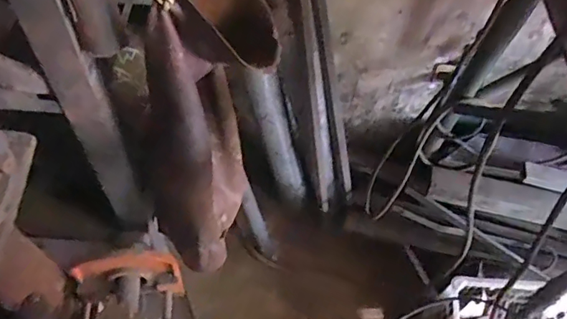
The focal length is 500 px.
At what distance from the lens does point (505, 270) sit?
119.6cm

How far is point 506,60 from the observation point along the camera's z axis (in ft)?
3.66

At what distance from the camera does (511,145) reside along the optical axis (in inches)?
48.02

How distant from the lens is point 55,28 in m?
0.53

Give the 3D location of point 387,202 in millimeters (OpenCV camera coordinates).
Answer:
(265, 110, 1263)

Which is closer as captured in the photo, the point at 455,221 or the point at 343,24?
the point at 343,24

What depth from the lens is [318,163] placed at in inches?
48.54

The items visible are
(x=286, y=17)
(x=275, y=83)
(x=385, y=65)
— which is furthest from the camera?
(x=385, y=65)

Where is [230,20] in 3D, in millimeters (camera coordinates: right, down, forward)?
(-63, -163, 582)

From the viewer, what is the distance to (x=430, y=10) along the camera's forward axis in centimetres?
102.9

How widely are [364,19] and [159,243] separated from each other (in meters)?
0.65

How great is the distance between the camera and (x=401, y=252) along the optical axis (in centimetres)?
133.1

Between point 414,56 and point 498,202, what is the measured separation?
41.0 cm

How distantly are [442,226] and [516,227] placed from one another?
0.17m

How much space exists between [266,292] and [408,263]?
0.40 meters

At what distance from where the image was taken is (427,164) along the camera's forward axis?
125.0cm

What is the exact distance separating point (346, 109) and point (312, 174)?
0.21 metres

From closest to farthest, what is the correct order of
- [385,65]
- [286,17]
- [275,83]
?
[286,17] < [275,83] < [385,65]

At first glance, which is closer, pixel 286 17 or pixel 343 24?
pixel 286 17

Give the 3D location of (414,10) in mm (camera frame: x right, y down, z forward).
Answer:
(275, -313, 1042)

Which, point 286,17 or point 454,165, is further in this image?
point 454,165

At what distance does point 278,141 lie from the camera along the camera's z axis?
3.934 feet

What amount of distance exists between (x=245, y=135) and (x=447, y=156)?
50.1 centimetres
